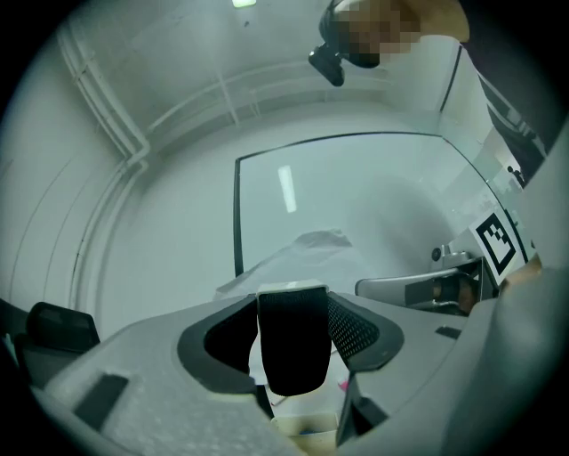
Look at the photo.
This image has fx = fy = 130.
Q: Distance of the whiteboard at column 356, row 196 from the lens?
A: 314 mm
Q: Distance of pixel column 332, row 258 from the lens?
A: 242 mm
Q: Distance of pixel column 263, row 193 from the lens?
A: 364 mm
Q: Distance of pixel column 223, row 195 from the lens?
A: 903 mm
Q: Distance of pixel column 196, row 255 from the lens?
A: 715 mm
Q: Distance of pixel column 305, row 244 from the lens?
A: 259 mm
